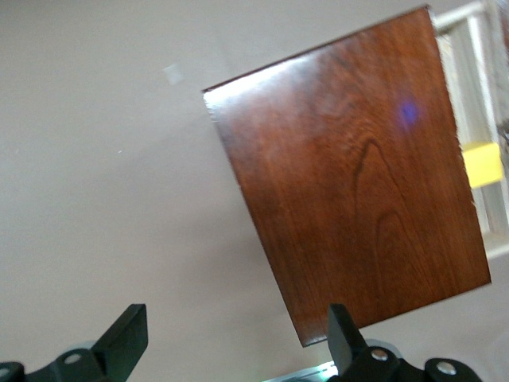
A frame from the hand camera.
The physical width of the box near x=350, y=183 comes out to 0.253 metres.
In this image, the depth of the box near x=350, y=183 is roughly 0.358 metres.
